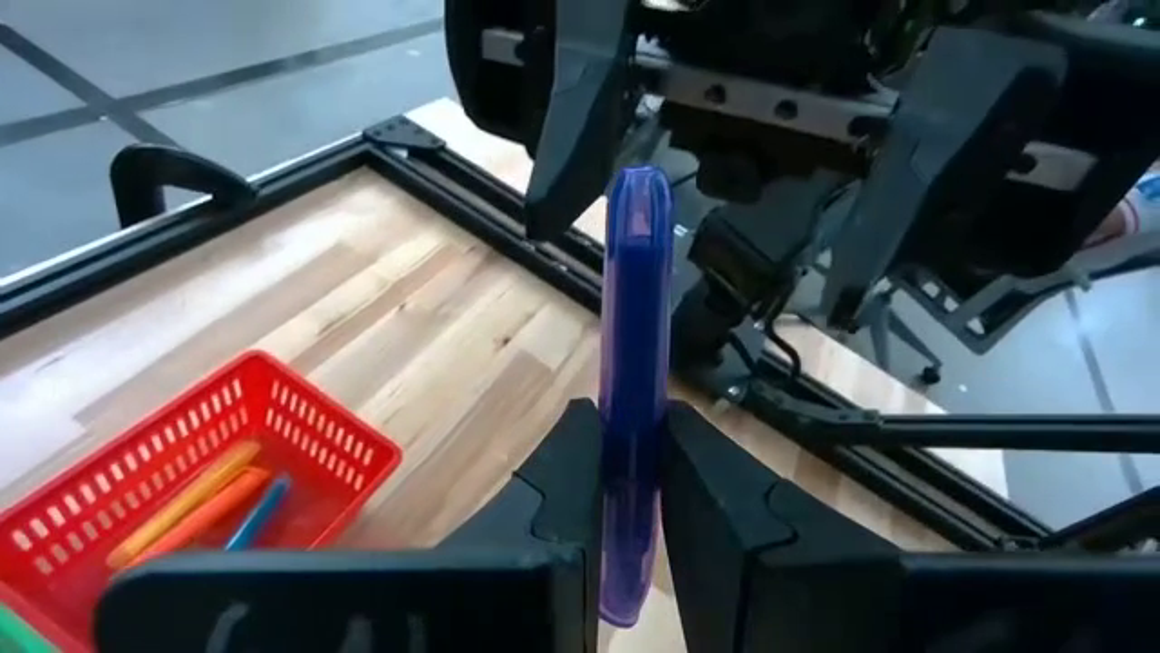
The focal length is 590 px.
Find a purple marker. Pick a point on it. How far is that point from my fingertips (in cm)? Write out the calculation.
Where the fingertips would meet: pixel (638, 434), depth ≈ 11.0 cm
Purple marker: pixel (637, 363), depth ≈ 9.3 cm
Ahead = object depth − fingertip depth = 9.3 − 11.0 = -1.7 cm
Right of the fingertips ≈ -0.2 cm
Down from the fingertips ≈ -1.4 cm
Distance = √(ahead² + right² + down²) = √((-1.7)² + (-0.2)² + (-1.4)²) = 2.2 cm
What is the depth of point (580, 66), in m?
0.142
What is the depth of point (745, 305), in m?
0.482
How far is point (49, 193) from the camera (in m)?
1.417
